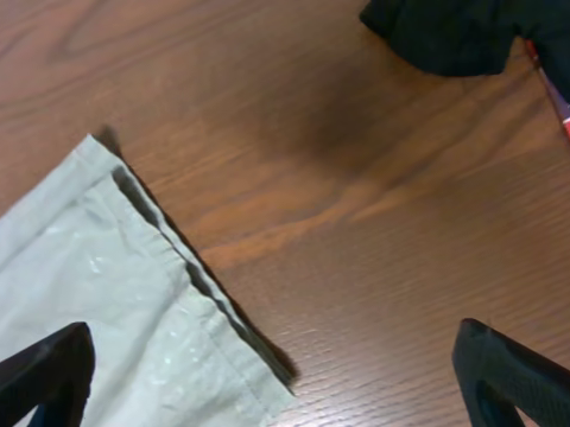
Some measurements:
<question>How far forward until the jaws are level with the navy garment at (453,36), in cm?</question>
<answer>20.4</answer>
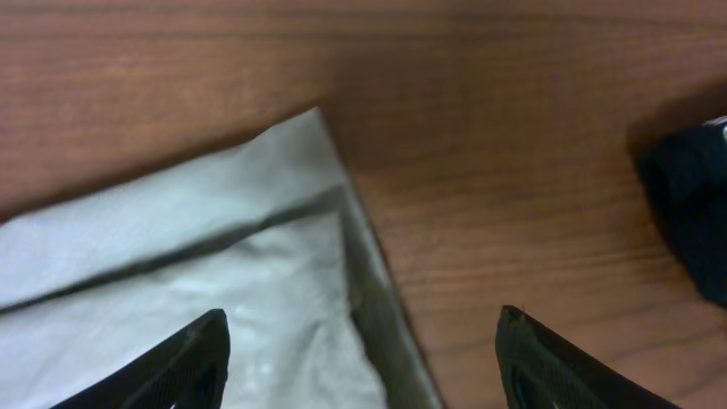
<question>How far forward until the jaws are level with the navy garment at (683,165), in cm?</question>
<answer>7.1</answer>
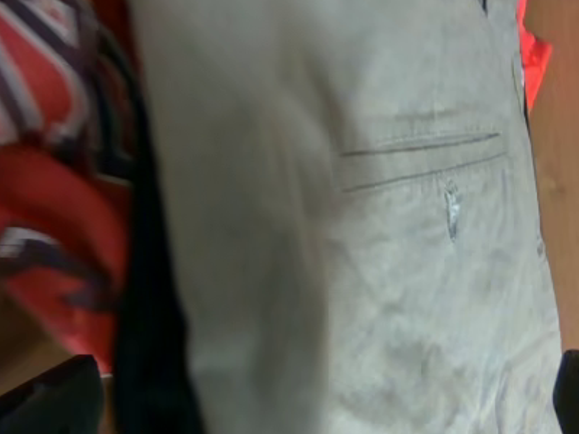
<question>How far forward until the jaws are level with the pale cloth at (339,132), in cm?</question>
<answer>6.0</answer>
